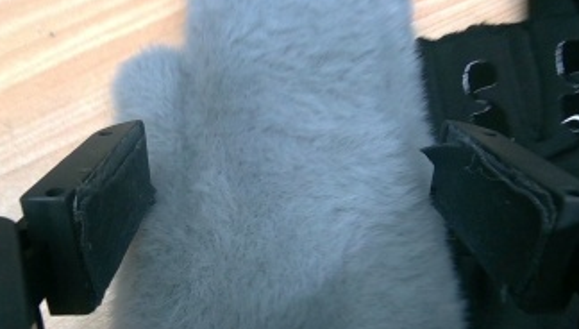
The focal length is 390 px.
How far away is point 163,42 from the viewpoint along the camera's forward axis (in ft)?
0.47

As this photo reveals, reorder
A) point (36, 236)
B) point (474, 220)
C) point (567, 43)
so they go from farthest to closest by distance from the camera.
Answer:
point (567, 43)
point (474, 220)
point (36, 236)

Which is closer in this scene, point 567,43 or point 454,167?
point 454,167

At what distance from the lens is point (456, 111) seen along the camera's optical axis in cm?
12.2

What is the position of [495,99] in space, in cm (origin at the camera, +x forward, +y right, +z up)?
(12.6, 6.5, 2.1)

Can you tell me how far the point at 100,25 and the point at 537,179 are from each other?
0.15 meters

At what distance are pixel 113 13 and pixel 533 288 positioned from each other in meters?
0.16

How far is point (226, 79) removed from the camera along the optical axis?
0.12 metres

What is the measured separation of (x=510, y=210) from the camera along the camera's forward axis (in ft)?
0.26

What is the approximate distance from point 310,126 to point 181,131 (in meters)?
0.04

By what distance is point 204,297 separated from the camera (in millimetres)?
98

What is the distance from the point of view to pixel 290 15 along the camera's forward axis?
0.12 meters

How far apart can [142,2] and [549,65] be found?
14.9 centimetres

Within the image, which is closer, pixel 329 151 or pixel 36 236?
pixel 36 236

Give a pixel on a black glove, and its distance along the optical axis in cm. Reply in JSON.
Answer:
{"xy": [572, 72], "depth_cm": 13.2}

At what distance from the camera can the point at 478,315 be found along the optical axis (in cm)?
10.1

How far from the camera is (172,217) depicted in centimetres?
10.6

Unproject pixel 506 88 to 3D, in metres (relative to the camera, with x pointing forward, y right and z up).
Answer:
(0.128, 0.069, 0.025)
